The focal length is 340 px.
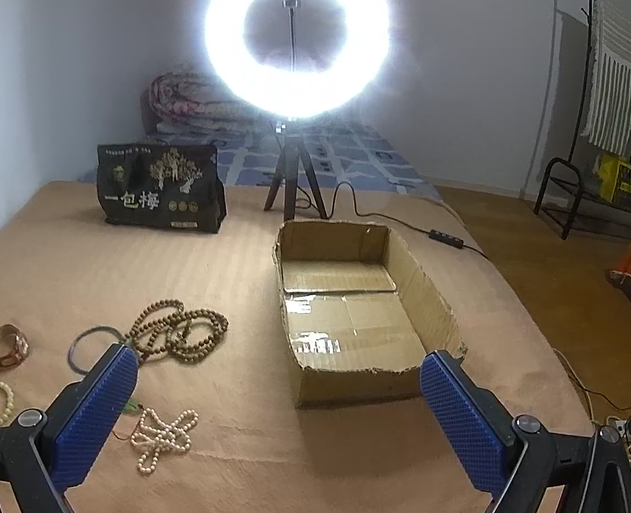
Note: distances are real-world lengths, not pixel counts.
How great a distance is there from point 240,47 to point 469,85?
5.393ft

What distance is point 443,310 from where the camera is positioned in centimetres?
35.1

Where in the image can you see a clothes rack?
[588, 37]

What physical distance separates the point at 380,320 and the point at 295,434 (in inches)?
7.12

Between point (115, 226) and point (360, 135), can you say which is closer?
point (115, 226)

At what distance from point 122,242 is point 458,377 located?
54.4cm

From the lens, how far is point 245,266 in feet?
1.58

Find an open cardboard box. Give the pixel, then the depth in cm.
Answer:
[362,311], 41.7 cm

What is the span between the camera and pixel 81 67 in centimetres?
67.7

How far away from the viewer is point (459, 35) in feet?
4.74

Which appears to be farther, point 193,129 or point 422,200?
point 193,129

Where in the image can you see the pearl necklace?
(162, 431)

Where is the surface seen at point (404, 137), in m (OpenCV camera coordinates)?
(0.501, -0.649, 1.771)

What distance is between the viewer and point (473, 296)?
0.48 m

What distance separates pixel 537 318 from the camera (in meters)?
0.98

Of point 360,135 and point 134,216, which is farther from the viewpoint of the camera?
point 360,135

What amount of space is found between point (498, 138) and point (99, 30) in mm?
2053

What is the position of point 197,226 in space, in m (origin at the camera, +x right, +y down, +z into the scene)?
(-0.196, -0.049, 0.546)

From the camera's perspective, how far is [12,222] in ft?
1.63

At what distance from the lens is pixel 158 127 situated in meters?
1.18
